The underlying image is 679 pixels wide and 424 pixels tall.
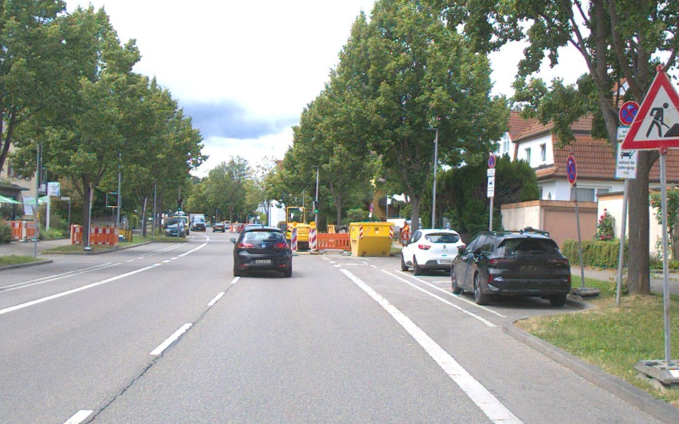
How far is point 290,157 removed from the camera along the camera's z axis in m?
73.5

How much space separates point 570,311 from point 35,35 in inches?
757

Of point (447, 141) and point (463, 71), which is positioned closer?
point (463, 71)

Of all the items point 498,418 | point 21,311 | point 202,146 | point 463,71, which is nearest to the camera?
point 498,418

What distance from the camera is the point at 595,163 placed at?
1922 inches

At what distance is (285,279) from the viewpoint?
23.5 m

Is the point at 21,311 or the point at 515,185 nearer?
the point at 21,311

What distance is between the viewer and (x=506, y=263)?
52.8 feet

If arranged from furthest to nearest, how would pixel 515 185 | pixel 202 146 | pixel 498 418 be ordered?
1. pixel 202 146
2. pixel 515 185
3. pixel 498 418

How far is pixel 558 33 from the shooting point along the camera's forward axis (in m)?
18.6

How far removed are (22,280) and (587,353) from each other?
55.3 ft

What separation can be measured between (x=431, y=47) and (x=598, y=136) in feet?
68.2

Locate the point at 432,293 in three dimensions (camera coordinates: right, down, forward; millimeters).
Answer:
(2184, 1822, 19355)

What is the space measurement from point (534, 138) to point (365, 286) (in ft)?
112

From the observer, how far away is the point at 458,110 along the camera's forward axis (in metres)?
41.5

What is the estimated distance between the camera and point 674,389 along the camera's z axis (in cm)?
756

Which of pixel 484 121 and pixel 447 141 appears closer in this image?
pixel 484 121

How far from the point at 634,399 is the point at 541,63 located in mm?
12374

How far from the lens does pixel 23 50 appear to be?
83.3ft

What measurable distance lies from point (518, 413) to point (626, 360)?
2912 millimetres

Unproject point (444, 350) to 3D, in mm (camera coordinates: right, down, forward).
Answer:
(1307, 1648, 10309)

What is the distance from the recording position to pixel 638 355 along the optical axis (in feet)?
30.9

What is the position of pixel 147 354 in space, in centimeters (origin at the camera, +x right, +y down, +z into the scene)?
(-228, 161, 972)
